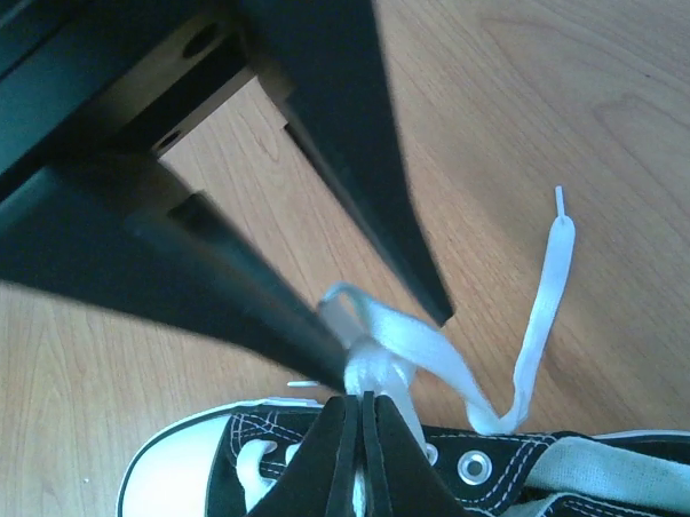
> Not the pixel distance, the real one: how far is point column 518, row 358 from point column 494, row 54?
About 191 millimetres
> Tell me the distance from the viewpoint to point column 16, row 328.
About 323 millimetres
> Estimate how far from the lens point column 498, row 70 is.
About 270 millimetres
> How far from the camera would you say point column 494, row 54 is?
About 277 millimetres
